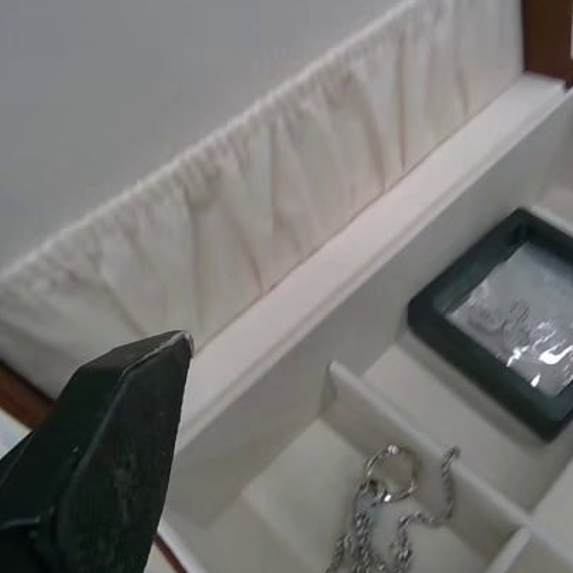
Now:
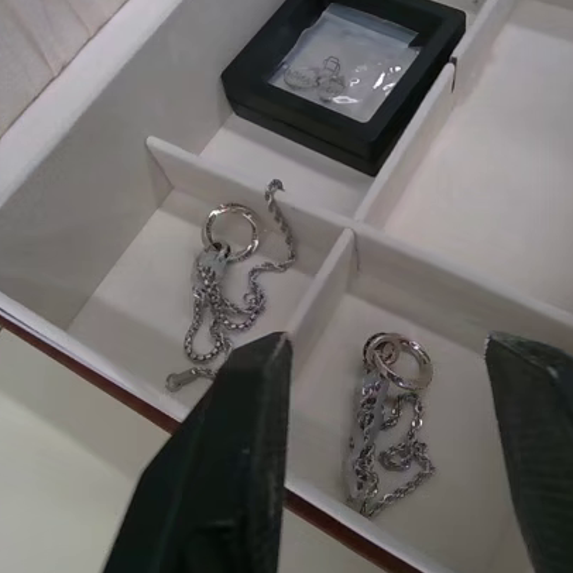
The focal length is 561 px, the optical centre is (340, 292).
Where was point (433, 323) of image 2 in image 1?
out of view
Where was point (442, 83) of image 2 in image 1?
out of view
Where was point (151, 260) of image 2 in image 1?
[304, 475]
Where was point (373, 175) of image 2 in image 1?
[545, 443]
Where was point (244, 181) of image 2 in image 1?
[421, 439]
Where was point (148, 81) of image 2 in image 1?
[349, 317]
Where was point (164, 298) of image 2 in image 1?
[309, 521]
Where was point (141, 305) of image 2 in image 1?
[286, 523]
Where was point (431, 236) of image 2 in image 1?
out of view
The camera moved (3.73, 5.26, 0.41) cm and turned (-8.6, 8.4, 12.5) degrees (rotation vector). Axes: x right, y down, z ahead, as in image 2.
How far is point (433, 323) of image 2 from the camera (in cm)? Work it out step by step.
In image 1: out of view, so can't triangulate
Estimated depth ≈ 18.2 cm
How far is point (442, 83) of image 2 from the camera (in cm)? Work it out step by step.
In image 1: out of view, so can't triangulate
Estimated depth ≈ 19.3 cm
